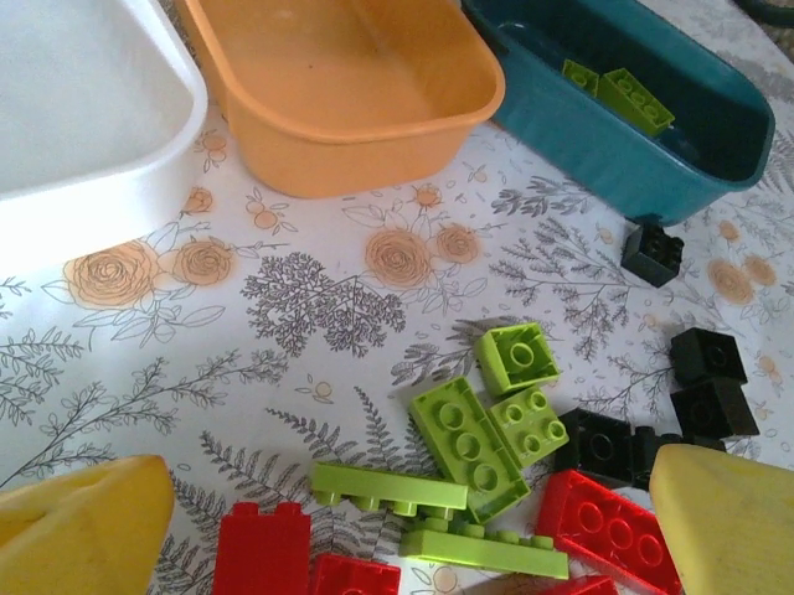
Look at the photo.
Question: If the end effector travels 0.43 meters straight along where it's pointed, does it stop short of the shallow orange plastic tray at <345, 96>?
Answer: no

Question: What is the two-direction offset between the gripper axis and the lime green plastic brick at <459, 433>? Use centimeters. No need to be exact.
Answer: right by 3 centimeters, then down by 9 centimeters

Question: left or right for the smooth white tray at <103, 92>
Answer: left

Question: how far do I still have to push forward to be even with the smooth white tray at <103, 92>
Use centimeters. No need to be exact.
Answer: 23 centimeters

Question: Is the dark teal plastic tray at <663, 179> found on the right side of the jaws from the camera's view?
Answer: yes

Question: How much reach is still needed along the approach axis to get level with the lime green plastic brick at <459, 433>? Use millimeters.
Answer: 114 millimeters

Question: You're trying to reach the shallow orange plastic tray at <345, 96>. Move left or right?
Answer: left

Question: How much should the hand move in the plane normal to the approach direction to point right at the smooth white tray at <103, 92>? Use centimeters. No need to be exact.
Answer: left by 17 centimeters, then up by 6 centimeters

